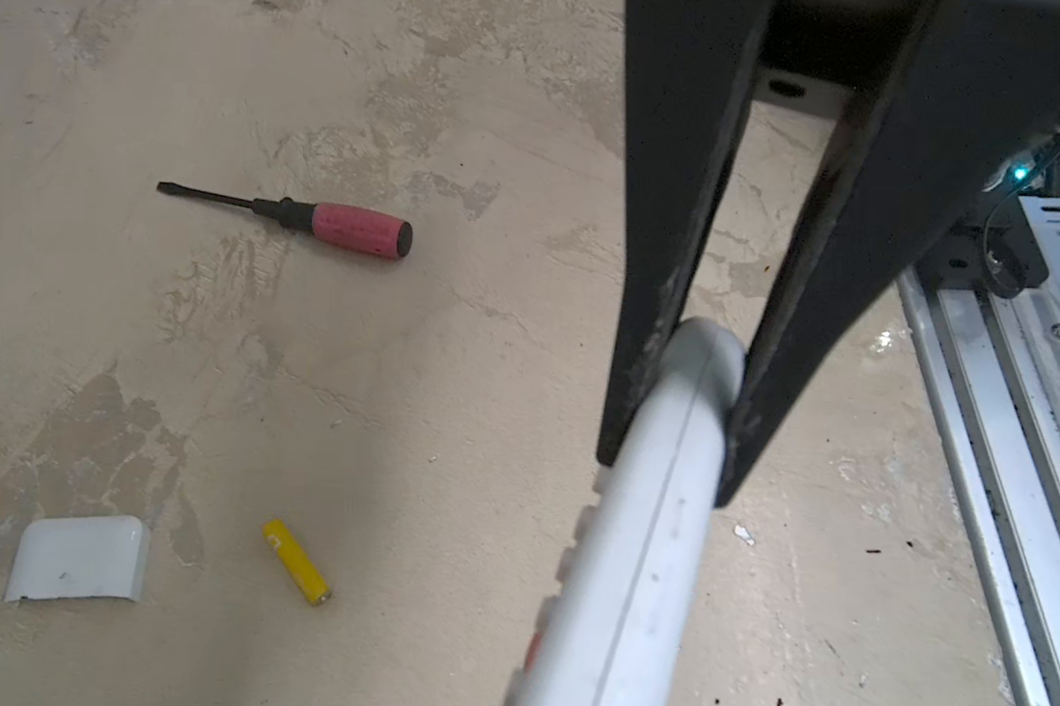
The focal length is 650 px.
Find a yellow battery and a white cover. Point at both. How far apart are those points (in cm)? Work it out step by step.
Yellow battery: pixel (297, 563), depth ~ 28.9 cm
White cover: pixel (77, 560), depth ~ 28.4 cm
Gap across the image ~ 9.5 cm
Depth gap = 28.9 - 28.4 = 0.5 cm
Distance = sqrt(gap across the image**2 + depth gap**2) = sqrt(9.5**2 + 0.5**2) = 9.5 cm
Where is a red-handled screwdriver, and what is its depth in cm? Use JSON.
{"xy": [304, 218], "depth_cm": 37.3}
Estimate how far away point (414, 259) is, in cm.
37.8
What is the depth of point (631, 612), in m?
0.078
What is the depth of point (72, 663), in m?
0.277
